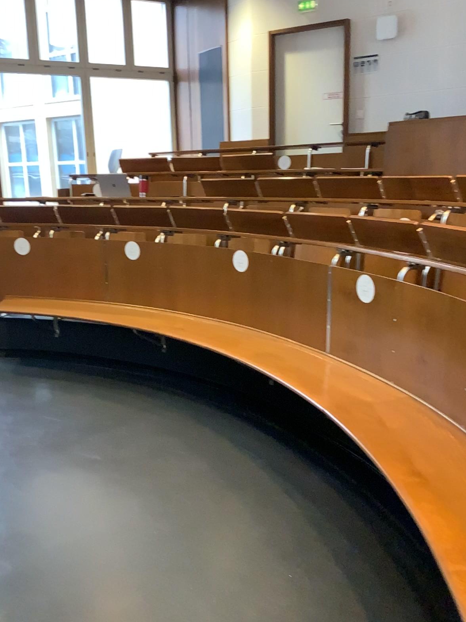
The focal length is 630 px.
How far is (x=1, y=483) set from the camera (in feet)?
10.4

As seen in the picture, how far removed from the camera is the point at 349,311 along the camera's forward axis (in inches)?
133

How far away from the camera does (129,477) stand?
126 inches

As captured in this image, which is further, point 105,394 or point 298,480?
point 105,394

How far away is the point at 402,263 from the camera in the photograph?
2.98m

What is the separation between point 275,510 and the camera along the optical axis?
2.88 meters

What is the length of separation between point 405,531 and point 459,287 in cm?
103

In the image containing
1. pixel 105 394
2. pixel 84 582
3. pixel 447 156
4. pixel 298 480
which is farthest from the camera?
pixel 447 156

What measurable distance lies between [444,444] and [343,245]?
4.38 ft

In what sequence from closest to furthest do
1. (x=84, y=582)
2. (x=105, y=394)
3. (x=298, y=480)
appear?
1. (x=84, y=582)
2. (x=298, y=480)
3. (x=105, y=394)

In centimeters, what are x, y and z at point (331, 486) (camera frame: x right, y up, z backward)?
(47, -84, -308)

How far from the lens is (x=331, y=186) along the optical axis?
476cm

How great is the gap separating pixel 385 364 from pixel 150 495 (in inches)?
50.8

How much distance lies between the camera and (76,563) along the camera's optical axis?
98.9 inches

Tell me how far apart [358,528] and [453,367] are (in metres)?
0.79

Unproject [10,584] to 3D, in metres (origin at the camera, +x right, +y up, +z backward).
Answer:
(-0.84, -1.03, -2.39)

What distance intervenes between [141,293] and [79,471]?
181cm

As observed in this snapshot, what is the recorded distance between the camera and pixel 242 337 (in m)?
3.84

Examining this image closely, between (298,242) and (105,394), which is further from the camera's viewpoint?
(105,394)

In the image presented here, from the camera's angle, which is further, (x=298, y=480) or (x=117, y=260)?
(x=117, y=260)

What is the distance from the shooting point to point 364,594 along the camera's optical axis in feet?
7.61

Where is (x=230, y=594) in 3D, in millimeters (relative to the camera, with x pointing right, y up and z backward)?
(-9, -1031, -2334)

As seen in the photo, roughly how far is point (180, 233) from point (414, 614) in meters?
3.00
